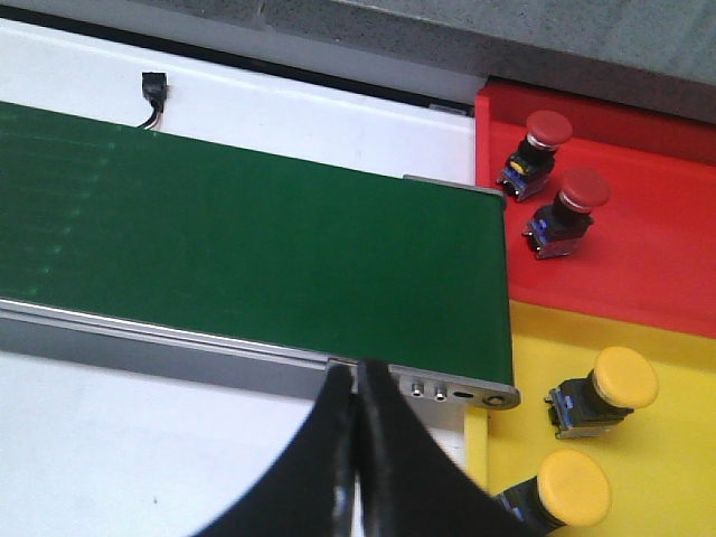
Of pixel [341, 464] and pixel [371, 191], the camera is closer to pixel [341, 464].
The 3D distance between pixel [557, 313] and pixel [341, 464] comes to 0.357 m.
The range from the camera to pixel [147, 199] is 0.357 m.
The picture puts pixel [178, 292] at a depth of 0.322 m.
The distance of pixel [147, 199] from pixel [178, 292] is about 0.074 m.
